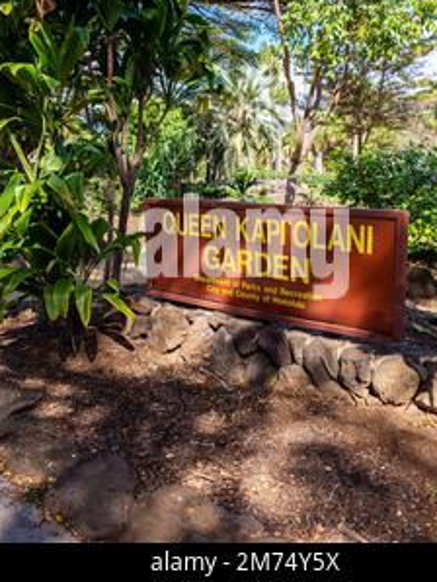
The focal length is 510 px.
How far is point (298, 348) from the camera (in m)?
3.44
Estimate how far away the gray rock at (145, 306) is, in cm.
428.5
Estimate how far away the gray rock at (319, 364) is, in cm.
330.9
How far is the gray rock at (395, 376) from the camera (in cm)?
299.6
